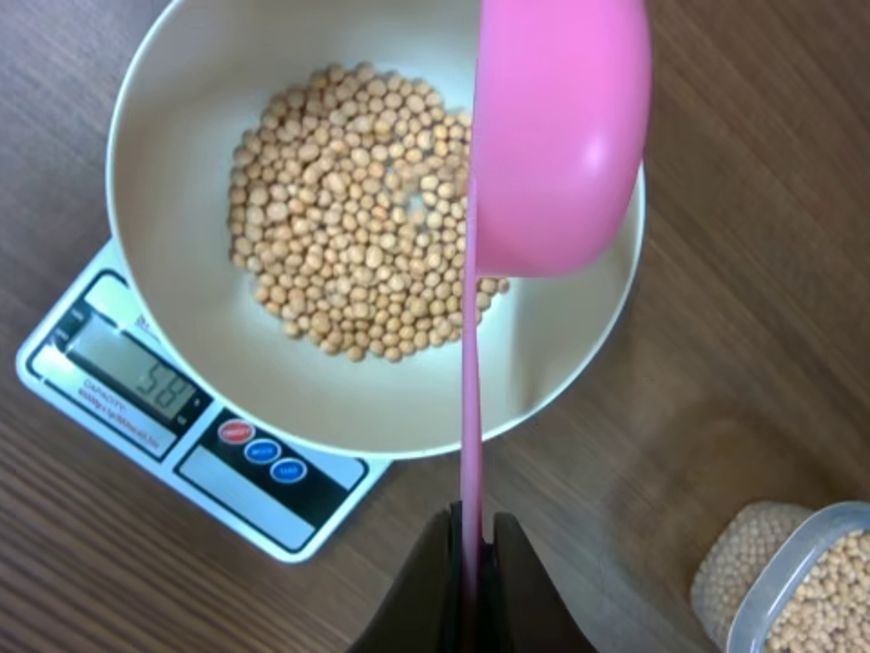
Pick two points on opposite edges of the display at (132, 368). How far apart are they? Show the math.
Real size ~ 5.1 cm
Opposite edges: (80, 331), (184, 405)
Size in pixels = sqrt((184 - 80)**2 + (405 - 331)**2) = 128 px
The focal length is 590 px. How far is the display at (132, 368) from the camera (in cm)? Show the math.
Depth = focal length * real size / size in pixels = 590 * 5.1 / 128 = 23.5 cm
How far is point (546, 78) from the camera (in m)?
0.108
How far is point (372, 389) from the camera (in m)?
0.232
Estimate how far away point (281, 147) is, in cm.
22.5
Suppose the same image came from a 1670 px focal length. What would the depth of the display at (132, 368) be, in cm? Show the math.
Depth = focal length * real size / size in pixels = 1670 * 5.1 / 128 = 66.5 cm
